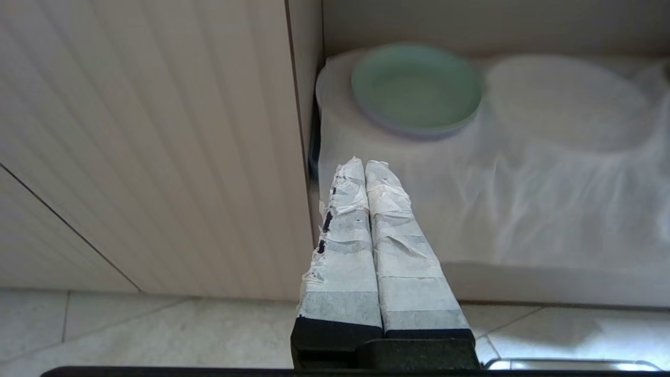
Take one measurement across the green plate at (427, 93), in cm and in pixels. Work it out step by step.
Actual span ~ 18.8 cm
Edge pixels: (353, 69), (477, 109)
Apparent span = sqrt((477 - 353)**2 + (109 - 69)**2) = 130 px
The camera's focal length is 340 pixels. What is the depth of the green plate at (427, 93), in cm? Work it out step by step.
Depth = focal length * actual span / apparent span = 340 * 18.8 / 130 = 49.2 cm
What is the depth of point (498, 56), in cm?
59.8
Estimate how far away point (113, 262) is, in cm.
62.2
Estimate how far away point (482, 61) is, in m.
0.583
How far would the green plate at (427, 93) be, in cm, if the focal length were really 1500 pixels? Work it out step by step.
Depth = focal length * actual span / apparent span = 1500 * 18.8 / 130 = 216.9 cm
